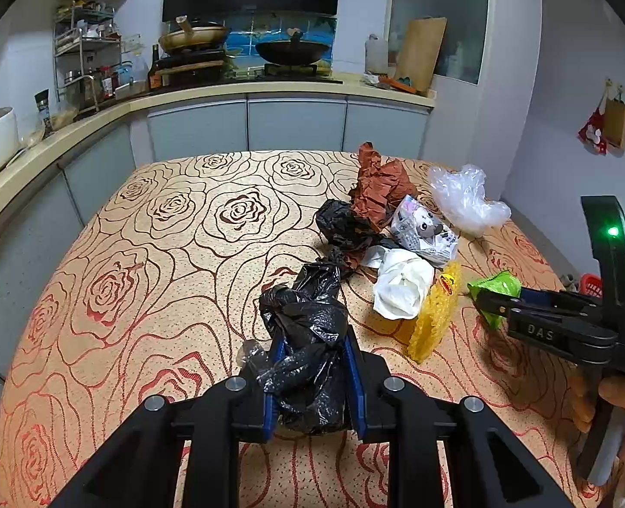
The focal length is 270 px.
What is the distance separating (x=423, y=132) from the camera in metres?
1.004

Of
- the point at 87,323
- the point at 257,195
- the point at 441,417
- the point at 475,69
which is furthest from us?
the point at 475,69

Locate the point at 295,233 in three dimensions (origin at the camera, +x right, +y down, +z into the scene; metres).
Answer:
(-0.017, -0.021, 0.274)

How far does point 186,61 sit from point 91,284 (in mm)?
961

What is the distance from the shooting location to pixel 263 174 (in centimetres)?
38.4

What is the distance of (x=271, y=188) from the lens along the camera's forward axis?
348 mm

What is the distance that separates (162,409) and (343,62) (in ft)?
5.301

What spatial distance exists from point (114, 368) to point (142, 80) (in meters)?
1.293

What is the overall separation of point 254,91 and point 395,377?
94.7 cm

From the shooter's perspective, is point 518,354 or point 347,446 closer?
point 347,446

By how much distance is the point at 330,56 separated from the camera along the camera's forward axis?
3.820 ft

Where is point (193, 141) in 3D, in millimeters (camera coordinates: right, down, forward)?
(-425, -408, 828)

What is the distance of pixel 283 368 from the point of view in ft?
0.283

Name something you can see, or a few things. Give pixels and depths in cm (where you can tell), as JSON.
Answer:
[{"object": "crumpled black plastic bag", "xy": [307, 328], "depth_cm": 10.7}, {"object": "tan cloth", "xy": [173, 250], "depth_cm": 24.3}, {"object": "curved kitchen counter", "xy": [95, 121]}]

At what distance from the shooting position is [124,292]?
196mm

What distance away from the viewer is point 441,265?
24.4 cm

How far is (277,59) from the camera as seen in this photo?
889mm

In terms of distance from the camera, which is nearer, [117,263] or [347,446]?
[347,446]
